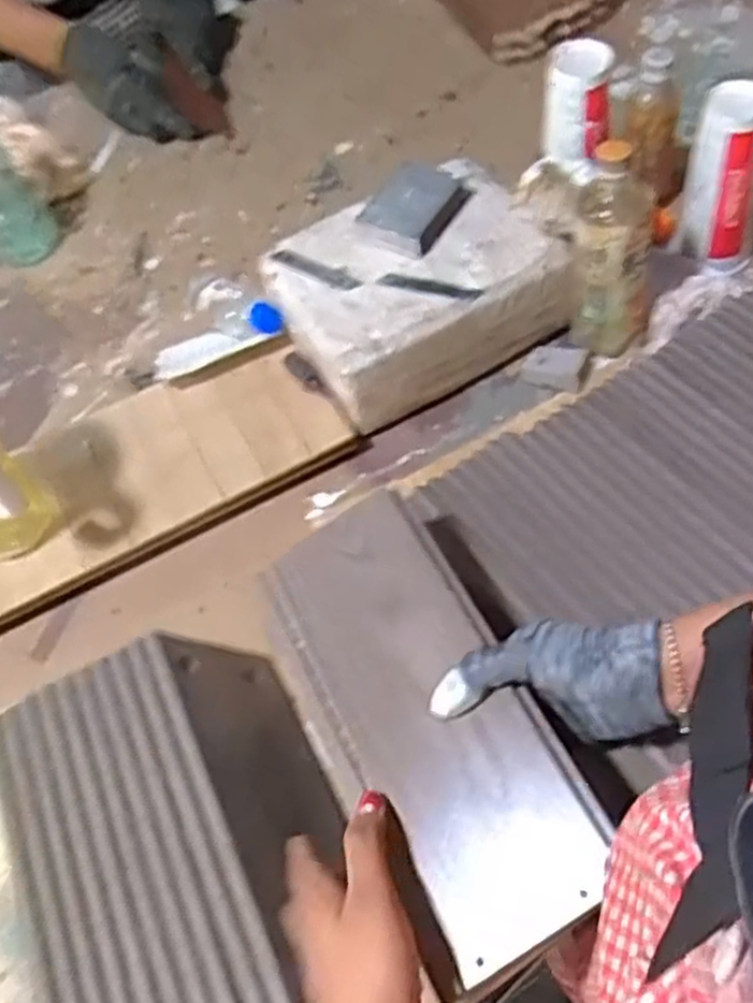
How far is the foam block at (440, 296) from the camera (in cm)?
84.2
